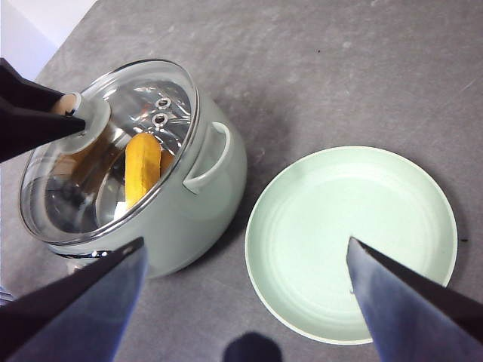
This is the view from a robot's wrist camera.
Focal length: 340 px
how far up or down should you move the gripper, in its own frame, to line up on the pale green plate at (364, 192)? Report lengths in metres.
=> Move 0.071 metres down.
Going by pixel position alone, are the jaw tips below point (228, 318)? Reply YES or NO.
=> NO.
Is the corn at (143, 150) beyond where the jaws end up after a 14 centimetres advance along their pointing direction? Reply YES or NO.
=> YES
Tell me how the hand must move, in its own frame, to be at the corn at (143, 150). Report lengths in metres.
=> You'd move 0.131 metres left, 0.049 metres down and 0.303 metres forward.
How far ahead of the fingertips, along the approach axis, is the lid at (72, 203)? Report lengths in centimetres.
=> 26.9 centimetres from the fingertips.
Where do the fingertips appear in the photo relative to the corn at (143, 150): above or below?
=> In the photo, the fingertips are below the corn at (143, 150).
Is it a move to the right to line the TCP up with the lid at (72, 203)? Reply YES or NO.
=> NO
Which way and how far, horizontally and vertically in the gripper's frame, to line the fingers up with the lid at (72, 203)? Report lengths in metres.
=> The in-plane displacement from the gripper axis to the lid at (72, 203) amounts to 0.216 metres left and 0.108 metres down.
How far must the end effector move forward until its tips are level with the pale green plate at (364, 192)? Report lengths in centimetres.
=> 21.7 centimetres.
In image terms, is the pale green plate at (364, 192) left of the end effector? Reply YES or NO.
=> NO
